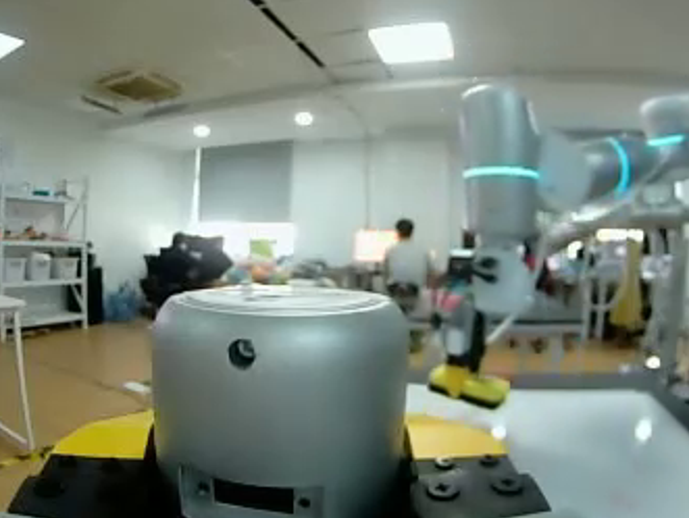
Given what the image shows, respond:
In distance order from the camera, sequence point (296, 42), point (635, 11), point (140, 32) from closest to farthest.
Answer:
point (635, 11) < point (140, 32) < point (296, 42)

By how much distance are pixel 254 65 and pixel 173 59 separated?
2.415 ft

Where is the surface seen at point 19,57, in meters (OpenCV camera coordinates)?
(-2.762, -1.729, 2.745)

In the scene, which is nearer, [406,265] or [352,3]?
[352,3]

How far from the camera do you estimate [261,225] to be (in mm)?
5552

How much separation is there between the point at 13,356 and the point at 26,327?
1.146 m

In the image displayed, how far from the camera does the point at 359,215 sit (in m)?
5.299

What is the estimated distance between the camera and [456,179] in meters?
5.049

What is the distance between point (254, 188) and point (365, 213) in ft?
4.868

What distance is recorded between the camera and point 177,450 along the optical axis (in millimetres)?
74

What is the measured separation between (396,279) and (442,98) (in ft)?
6.150

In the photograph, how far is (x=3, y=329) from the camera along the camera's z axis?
125.77 inches

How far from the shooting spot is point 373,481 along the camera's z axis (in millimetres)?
78

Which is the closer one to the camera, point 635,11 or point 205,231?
point 635,11

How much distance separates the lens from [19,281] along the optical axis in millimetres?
3499

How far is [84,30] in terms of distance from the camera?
8.401ft

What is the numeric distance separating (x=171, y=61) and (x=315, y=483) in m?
4.018

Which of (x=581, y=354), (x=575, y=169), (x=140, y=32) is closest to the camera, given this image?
(x=575, y=169)

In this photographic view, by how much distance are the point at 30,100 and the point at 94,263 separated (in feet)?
7.043

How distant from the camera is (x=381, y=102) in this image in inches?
170.64

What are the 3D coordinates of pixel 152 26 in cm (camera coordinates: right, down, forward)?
(-137.0, -171.2, 268.7)

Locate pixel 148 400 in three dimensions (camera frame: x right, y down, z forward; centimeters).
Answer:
(-122.8, 93.7, 254.1)
